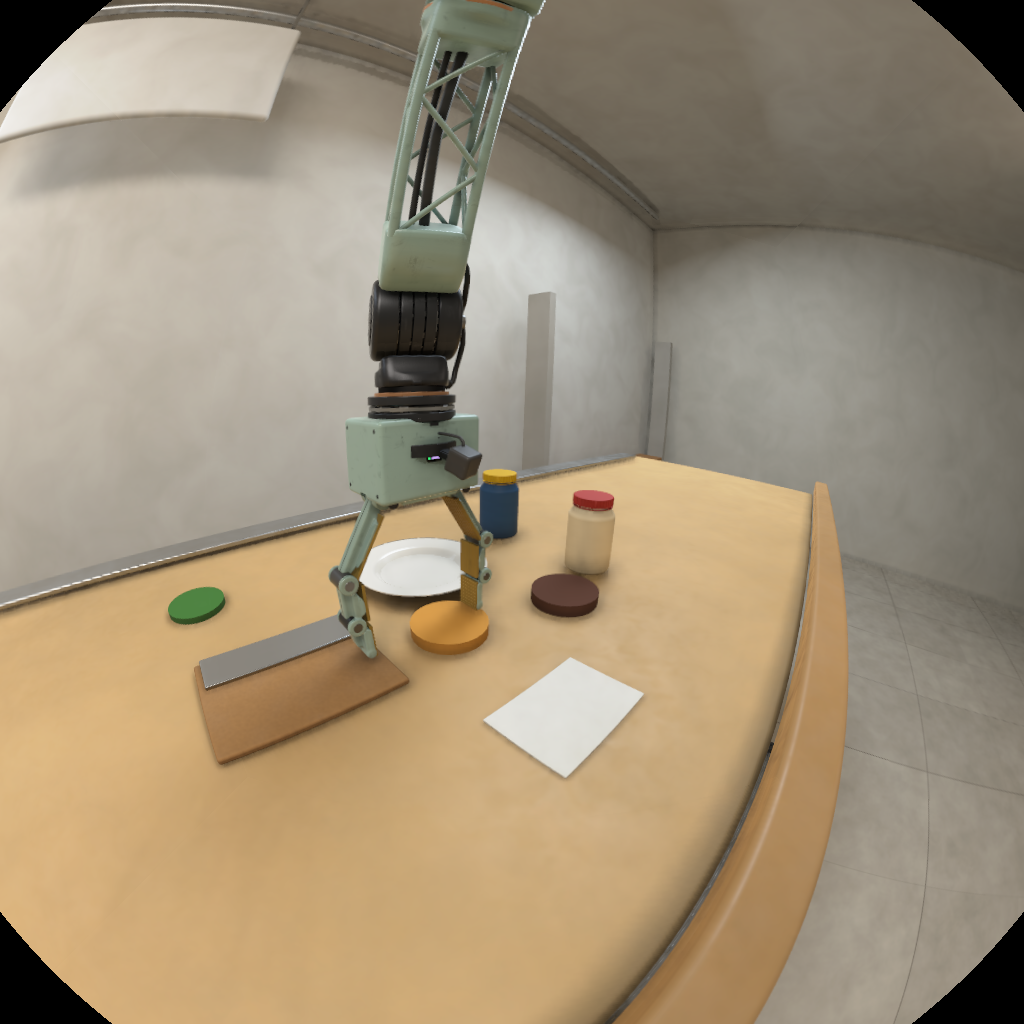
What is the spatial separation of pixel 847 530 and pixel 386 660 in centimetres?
421.4

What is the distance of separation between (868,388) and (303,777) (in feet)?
14.279

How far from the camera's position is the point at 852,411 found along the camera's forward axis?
2615mm

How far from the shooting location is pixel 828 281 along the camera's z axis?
2.416m

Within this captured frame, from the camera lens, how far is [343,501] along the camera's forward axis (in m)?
1.865

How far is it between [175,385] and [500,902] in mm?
1836

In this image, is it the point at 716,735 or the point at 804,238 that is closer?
the point at 716,735

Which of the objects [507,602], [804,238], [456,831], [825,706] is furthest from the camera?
[804,238]

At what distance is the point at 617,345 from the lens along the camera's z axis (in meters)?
3.407

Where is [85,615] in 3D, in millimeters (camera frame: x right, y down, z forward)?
(-702, 170, 349)

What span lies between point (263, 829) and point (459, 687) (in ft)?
0.800

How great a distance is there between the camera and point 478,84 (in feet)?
4.253

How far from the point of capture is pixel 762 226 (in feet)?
8.770

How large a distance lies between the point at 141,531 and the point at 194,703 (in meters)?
1.487

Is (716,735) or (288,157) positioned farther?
(288,157)

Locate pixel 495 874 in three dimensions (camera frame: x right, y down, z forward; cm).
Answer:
(-1.1, 24.7, 18.6)

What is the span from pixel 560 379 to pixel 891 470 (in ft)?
10.756

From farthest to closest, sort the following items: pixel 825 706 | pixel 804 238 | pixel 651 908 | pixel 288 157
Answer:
pixel 804 238 > pixel 288 157 > pixel 825 706 > pixel 651 908

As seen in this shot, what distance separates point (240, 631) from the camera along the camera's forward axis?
0.420 meters

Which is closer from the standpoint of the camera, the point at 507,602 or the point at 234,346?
the point at 507,602

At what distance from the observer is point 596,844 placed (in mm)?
208

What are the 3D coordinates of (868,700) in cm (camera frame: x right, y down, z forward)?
(176.5, 93.3, 120.0)

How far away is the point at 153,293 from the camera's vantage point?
3.009ft
